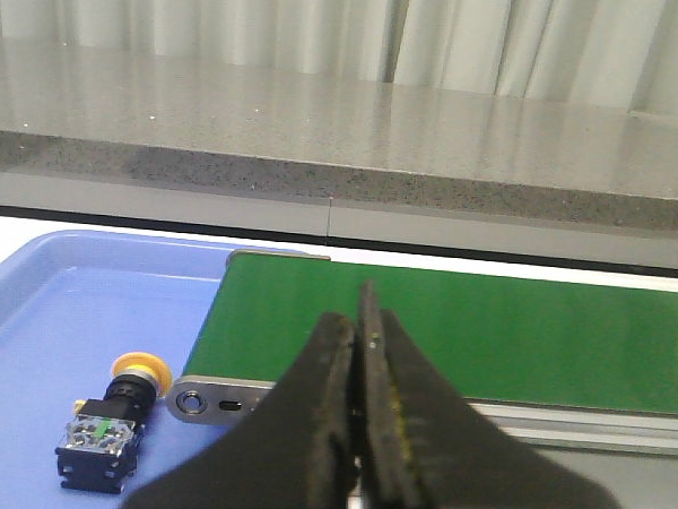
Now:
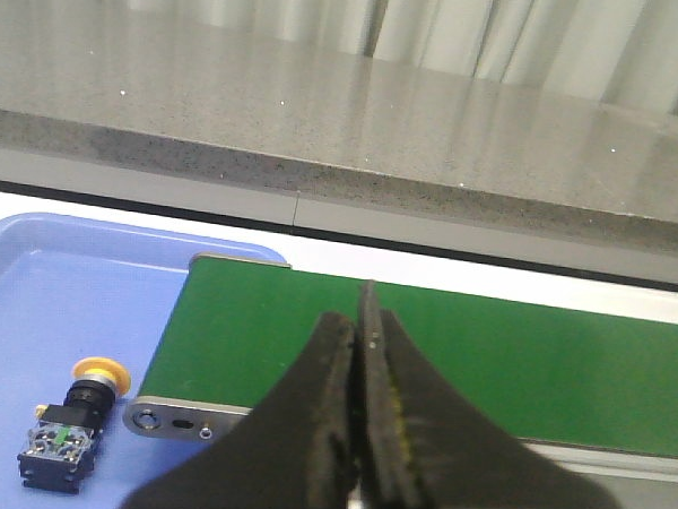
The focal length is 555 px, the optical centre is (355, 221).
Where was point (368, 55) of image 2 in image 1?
[388, 81]
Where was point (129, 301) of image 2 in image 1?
[166, 309]
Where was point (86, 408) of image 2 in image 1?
[127, 402]
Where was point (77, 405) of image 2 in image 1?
[117, 399]
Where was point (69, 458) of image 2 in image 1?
[110, 451]
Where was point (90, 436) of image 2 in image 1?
[132, 428]
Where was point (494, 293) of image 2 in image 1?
hidden
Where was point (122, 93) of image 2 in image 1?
[152, 118]
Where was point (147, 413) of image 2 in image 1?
[191, 394]
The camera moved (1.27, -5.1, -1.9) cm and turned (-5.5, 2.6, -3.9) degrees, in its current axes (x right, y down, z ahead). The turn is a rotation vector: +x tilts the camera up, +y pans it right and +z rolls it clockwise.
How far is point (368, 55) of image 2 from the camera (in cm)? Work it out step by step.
Match in image 1: (388, 81)
Lens distortion: small
Corrected for the turn = (388, 81) rotated by (5.5, -2.6, 3.9) degrees = (375, 25)
Disparity in y = 25 - 55 = -30 px
Pixels from centre = 25 - 221 = -196 px
Depth = (focal length * move down - pixels from centre * move ahead) / disparity = (555 * (-5.1) - (-196) * (-1.9)) / (-30) = (-2830.5 - 372.4) / (-30) = -3202.9 / (-30) = 106.8 cm
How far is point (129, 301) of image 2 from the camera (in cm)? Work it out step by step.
Match in image 1: (166, 309)
Lens distortion: small
Corrected for the turn = (166, 309) rotated by (5.5, -2.6, 3.9) degrees = (136, 242)
Disparity in y = 242 - 301 = -59 px
Pixels from centre = 242 - 221 = 21 px
Depth = (focal length * move down - pixels from centre * move ahead) / disparity = (555 * (-5.1) - 21 * (-1.9)) / (-59) = (-2830.5 - (-39.9)) / (-59) = -2790.6 / (-59) = 47.3 cm
